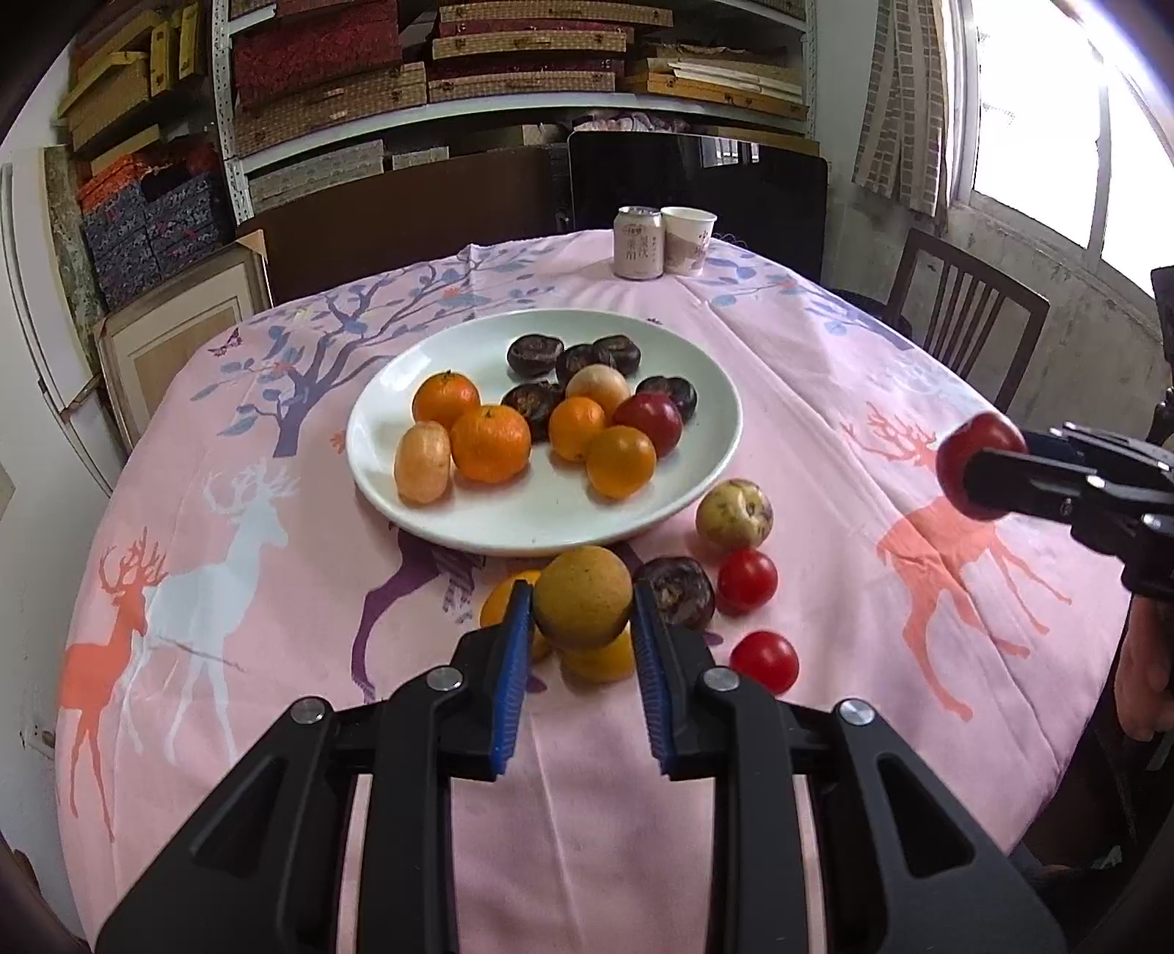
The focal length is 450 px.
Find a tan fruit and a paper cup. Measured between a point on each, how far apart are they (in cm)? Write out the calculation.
Tan fruit: at (585, 588), depth ≈ 11.2 cm
Paper cup: at (687, 227), depth ≈ 48.7 cm
Difference across the image ≈ 37.0 cm
Depth difference = 48.7 - 11.2 = 37.5 cm
Distance = sqrt(difference across the image^2 + depth difference^2) = sqrt(37.0^2 + 37.5^2) = 52.7 cm
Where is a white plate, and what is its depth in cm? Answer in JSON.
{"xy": [548, 511], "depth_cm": 24.8}
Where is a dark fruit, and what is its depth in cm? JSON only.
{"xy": [679, 581], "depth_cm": 19.8}
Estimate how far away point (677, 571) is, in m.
0.20
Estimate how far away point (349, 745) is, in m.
0.06
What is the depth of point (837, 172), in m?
1.16
